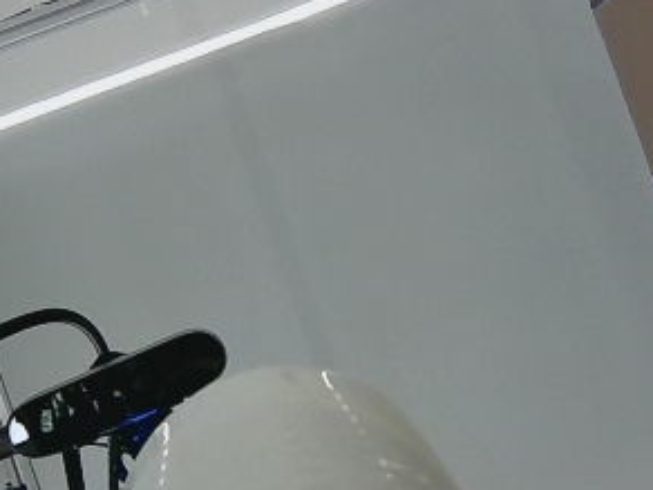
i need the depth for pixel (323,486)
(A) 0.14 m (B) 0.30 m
A
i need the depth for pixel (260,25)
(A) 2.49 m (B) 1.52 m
A
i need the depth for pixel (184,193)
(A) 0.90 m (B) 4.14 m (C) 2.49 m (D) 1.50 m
C
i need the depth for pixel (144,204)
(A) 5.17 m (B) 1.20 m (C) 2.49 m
C
